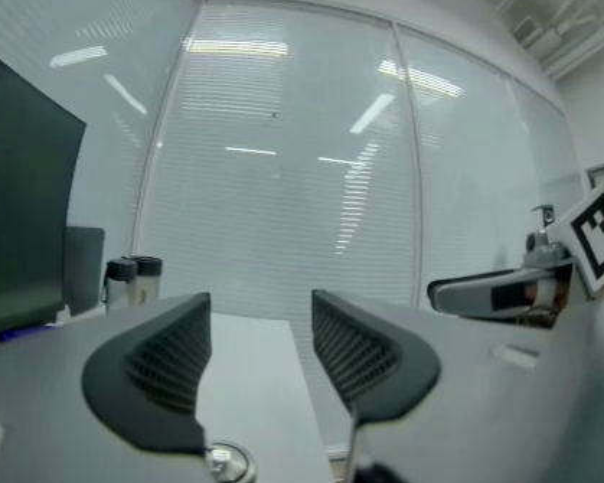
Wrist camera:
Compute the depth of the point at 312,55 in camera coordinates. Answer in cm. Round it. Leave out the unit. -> 82
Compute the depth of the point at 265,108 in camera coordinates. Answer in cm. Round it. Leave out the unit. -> 78
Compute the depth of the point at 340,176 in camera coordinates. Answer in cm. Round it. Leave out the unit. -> 85
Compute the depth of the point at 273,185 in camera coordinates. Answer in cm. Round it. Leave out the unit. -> 80
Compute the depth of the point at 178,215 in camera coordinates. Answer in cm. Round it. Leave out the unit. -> 74
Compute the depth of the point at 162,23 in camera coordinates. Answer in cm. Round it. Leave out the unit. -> 47
